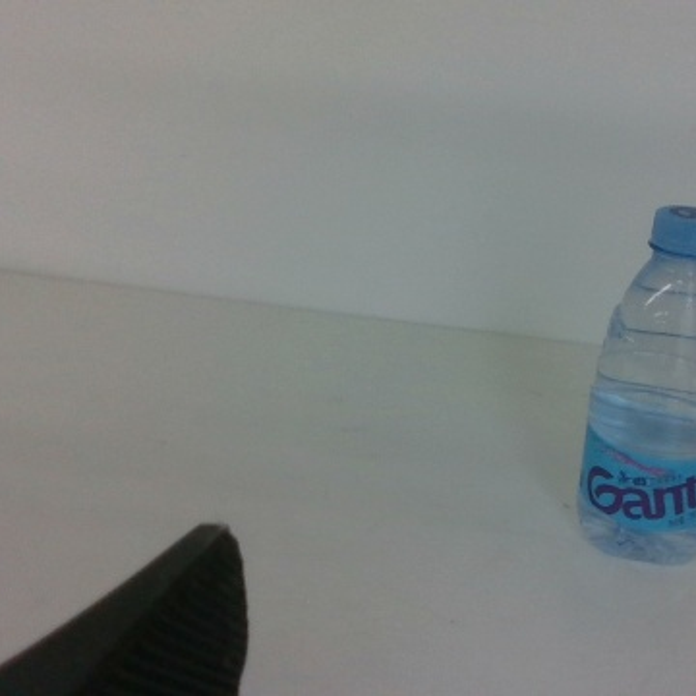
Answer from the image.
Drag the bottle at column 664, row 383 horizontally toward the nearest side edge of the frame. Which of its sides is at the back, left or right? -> left
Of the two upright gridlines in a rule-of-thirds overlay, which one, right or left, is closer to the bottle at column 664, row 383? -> right
